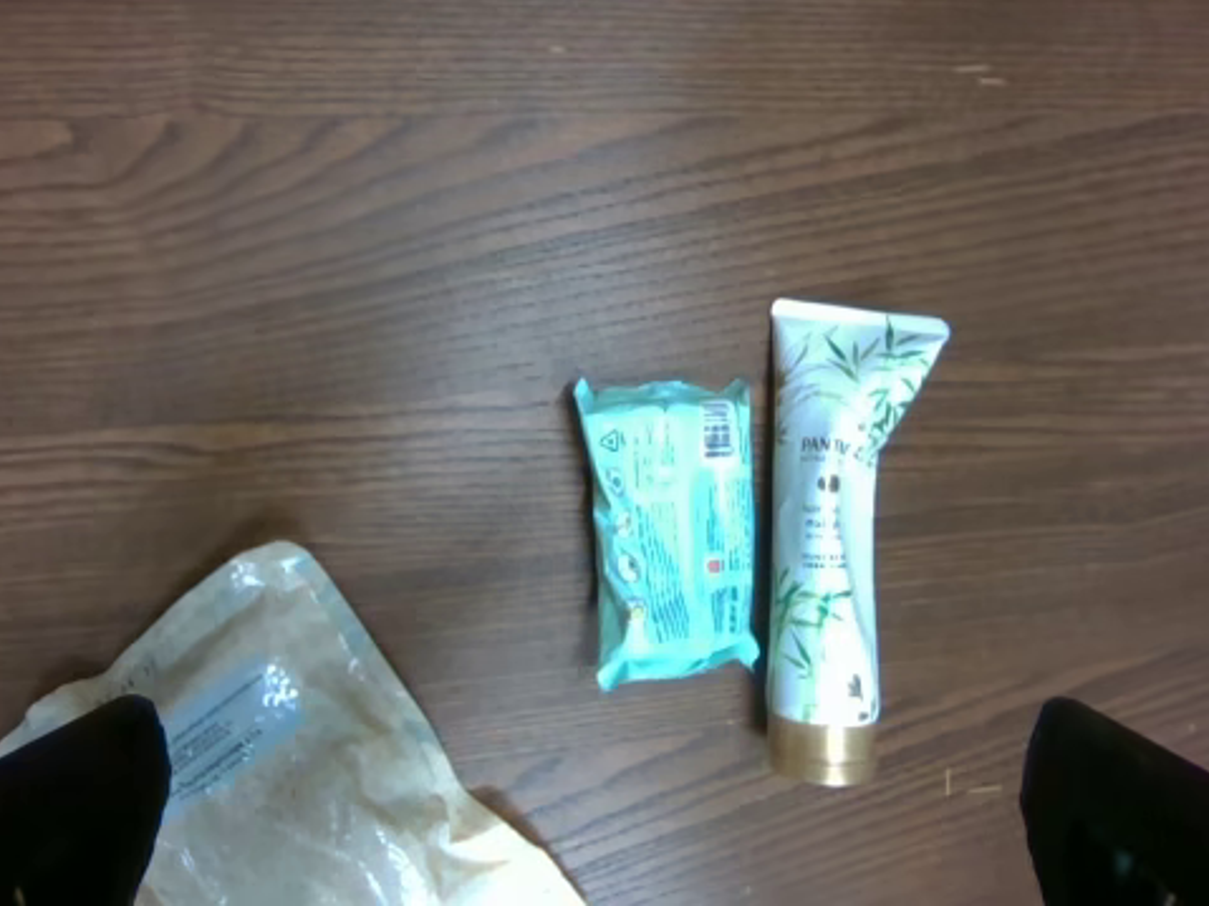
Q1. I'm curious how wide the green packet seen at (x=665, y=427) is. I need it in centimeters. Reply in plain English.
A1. The green packet seen at (x=665, y=427) has a width of 6.9 cm.

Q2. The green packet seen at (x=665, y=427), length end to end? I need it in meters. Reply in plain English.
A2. The longest visible dimension of the green packet seen at (x=665, y=427) is 0.125 m.

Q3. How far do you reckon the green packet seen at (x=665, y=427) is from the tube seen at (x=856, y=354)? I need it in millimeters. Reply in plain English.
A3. The green packet seen at (x=665, y=427) and the tube seen at (x=856, y=354) are 92 mm apart.

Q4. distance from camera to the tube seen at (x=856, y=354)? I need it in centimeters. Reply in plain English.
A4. The tube seen at (x=856, y=354) is at a depth of 35.9 cm.

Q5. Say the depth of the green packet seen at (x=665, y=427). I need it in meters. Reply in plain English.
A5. The estimated depth of the green packet seen at (x=665, y=427) from the camera is 0.346 m.

